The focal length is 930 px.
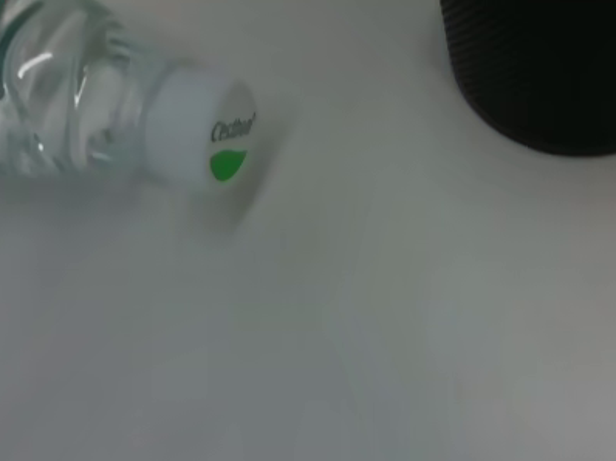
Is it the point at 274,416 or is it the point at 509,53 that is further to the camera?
the point at 274,416

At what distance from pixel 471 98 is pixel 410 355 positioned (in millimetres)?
75

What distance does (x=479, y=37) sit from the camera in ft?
0.748

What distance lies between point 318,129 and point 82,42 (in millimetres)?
71

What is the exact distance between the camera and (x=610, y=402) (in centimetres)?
23.5

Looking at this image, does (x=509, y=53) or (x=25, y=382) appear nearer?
(x=509, y=53)

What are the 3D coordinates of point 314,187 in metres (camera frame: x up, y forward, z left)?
(0.012, 0.275, -0.002)

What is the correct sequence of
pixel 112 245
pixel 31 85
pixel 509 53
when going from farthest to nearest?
pixel 112 245, pixel 31 85, pixel 509 53

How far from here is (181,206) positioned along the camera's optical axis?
11.13 inches

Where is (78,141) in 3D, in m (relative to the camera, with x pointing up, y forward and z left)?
(0.023, 0.254, 0.061)

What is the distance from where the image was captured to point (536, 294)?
9.79 inches

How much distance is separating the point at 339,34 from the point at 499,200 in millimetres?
73

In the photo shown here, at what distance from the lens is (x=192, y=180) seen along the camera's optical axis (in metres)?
0.247

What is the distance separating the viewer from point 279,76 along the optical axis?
0.290m

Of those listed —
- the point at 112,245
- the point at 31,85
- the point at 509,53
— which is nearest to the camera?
the point at 509,53

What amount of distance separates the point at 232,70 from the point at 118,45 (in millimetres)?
49

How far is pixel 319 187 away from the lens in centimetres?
27.4

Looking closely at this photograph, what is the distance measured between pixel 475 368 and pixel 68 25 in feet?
0.462

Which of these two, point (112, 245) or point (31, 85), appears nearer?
point (31, 85)

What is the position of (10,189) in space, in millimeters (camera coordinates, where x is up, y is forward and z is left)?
(13, 298, 93)

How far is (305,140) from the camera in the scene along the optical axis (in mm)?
281

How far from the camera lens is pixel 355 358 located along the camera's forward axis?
0.254 meters

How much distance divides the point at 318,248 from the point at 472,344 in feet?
0.172
